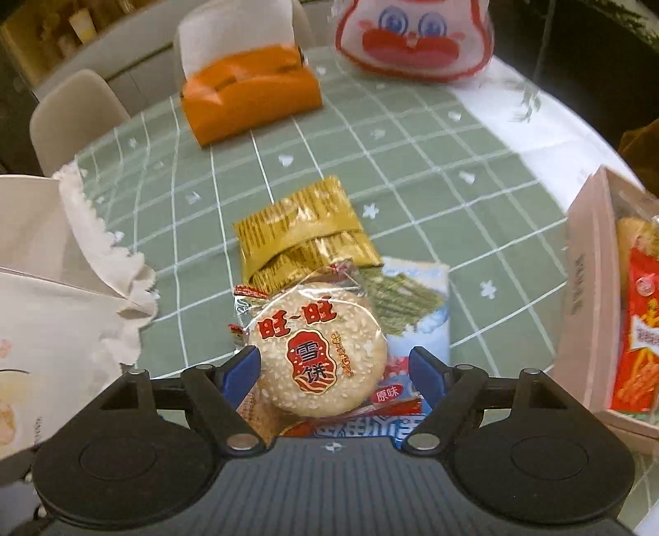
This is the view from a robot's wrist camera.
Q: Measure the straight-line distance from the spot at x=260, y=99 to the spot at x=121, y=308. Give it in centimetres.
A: About 25.7 cm.
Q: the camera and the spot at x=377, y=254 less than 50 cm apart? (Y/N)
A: Y.
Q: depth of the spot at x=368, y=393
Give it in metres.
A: About 0.150 m.
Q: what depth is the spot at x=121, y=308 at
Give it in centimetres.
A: About 22.4 cm.
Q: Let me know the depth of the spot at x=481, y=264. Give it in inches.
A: About 8.5 in.
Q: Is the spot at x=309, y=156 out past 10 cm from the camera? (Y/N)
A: Y.
